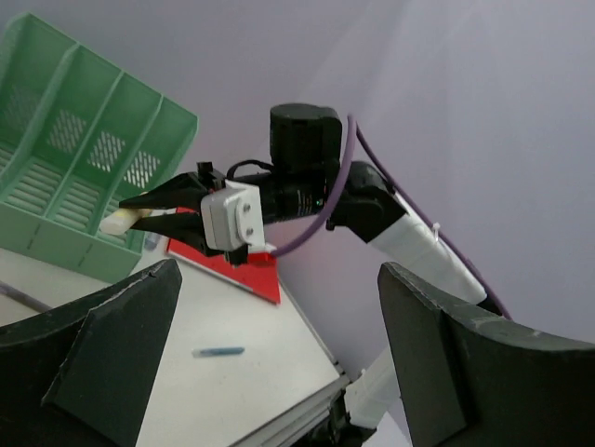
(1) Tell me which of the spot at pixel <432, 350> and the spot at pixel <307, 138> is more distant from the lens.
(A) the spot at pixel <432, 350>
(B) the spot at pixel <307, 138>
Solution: (B) the spot at pixel <307, 138>
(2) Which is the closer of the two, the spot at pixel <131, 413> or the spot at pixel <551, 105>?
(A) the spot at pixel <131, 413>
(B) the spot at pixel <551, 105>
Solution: (A) the spot at pixel <131, 413>
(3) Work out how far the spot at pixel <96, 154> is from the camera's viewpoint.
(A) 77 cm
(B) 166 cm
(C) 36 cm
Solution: (A) 77 cm
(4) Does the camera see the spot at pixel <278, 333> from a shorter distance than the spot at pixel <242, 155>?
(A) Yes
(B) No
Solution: (A) Yes
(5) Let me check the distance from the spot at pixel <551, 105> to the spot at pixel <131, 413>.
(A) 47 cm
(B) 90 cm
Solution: (B) 90 cm
